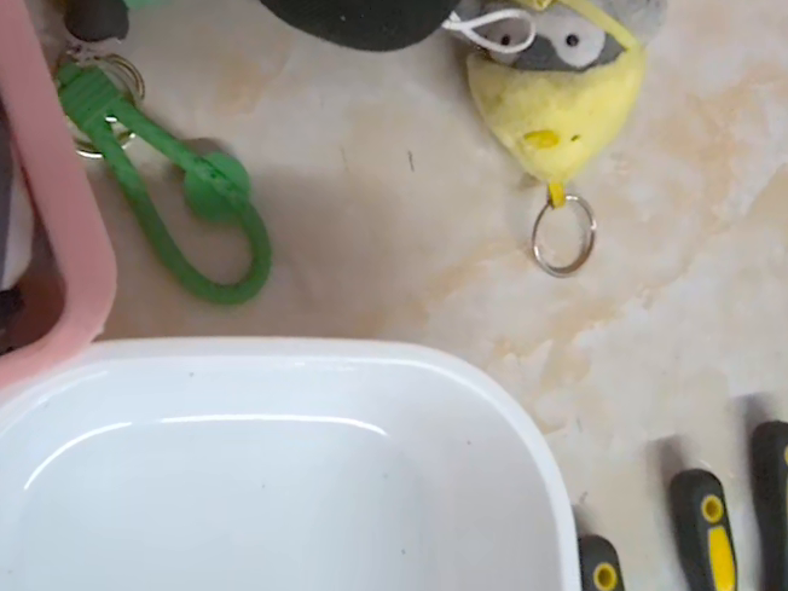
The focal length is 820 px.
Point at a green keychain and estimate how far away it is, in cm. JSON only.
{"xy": [92, 99], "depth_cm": 26.2}
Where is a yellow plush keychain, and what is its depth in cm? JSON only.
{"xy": [560, 13], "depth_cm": 26.9}
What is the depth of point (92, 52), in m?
0.268
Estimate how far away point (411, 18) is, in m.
0.246
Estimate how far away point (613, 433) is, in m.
0.295
